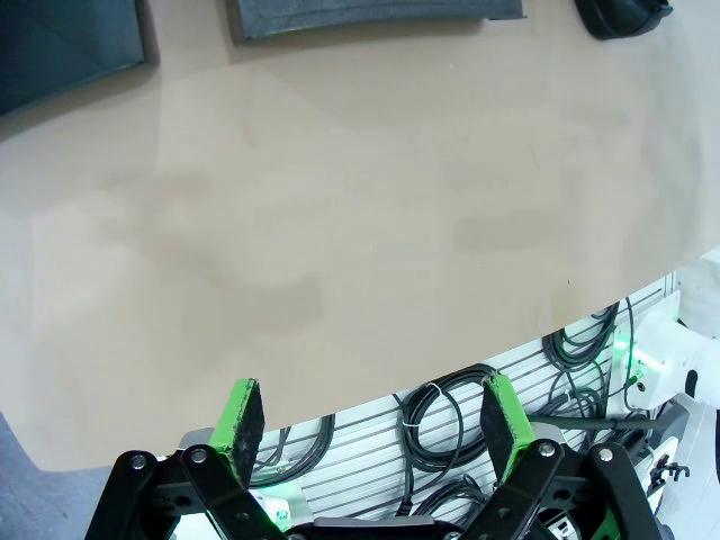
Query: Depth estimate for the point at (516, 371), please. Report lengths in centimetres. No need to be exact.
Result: 59 cm
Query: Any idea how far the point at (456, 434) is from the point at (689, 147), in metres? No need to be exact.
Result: 0.56 m
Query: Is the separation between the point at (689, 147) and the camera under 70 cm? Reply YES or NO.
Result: YES
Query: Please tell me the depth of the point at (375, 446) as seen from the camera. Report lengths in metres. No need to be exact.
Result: 0.55 m
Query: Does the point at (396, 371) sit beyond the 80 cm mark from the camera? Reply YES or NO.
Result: NO
